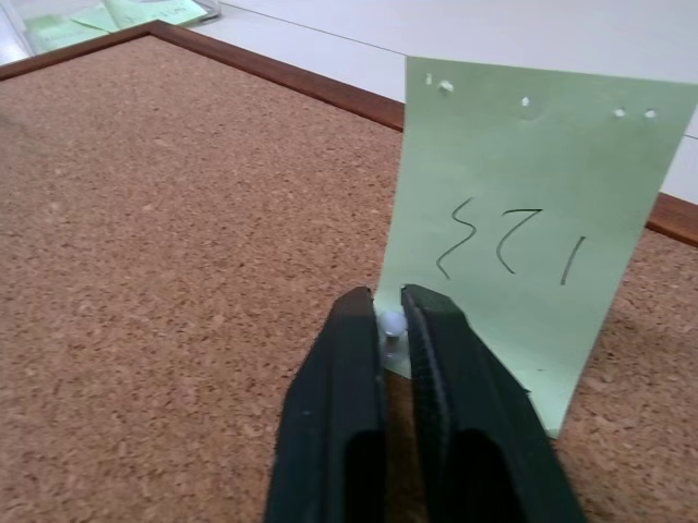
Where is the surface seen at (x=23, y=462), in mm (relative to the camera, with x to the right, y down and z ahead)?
(-67, 42, 90)

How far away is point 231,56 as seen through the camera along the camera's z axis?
0.248m

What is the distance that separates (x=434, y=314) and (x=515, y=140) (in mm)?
37

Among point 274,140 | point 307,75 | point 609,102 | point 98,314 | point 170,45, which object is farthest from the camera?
point 170,45

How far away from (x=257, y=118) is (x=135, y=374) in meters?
0.130

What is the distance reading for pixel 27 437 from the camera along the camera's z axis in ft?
0.306

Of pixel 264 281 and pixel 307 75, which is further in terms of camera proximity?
pixel 307 75

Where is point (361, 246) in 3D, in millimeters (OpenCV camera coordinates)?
(6, -5, 131)

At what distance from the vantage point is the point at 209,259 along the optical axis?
0.427 ft

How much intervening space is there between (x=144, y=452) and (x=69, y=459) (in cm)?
1.6

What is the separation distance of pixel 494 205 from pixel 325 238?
5.9 cm

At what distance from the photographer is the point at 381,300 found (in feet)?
0.363

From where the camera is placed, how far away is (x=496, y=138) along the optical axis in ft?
0.276

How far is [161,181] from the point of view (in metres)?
0.161

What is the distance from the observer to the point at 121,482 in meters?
0.086

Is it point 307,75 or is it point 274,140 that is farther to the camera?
point 307,75

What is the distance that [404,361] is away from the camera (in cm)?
9.9

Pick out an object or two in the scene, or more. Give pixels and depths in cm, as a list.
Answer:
- green note (525, 218): 8.7 cm
